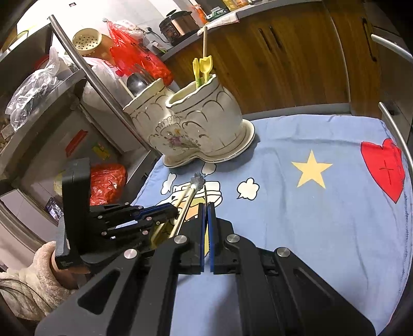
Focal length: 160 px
What margin of depth does the steel rail at (98, 88) have over the holder at (201, 129) (inches)? Format: JSON
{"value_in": 8.6}
What margin of depth does the spot at (270, 99) have over the spot at (241, 166) (inches)? Format: JSON
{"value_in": 28.0}
What margin of depth does the spot at (122, 166) have over the spot at (97, 189) (inches)? Format: JSON
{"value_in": 4.6}
